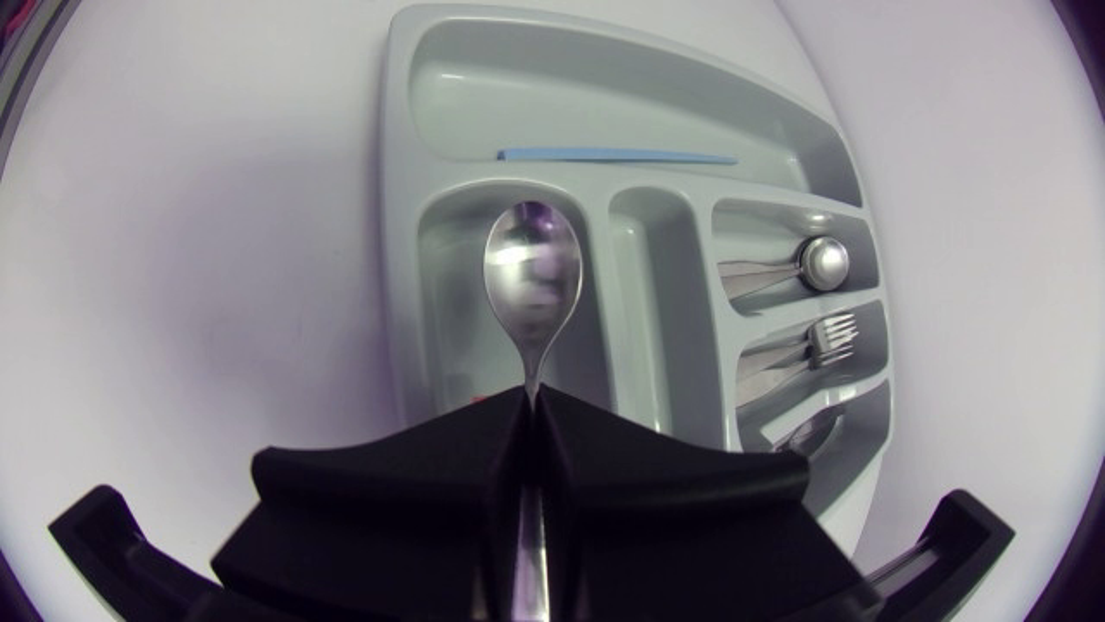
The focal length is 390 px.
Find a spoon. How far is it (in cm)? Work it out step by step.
Location: (530, 253)
Endpoints: (491, 303), (575, 303)
Apparent size = 575 - 491 = 84 px
Real size ~ 2.4 cm
Distance = focal length * real size / apparent size = 390 * 2.4 / 84 = 11.1 cm
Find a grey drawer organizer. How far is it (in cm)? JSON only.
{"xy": [508, 76], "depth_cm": 17.0}
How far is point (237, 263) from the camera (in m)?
0.12
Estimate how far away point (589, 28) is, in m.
0.15
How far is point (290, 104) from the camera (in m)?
0.13
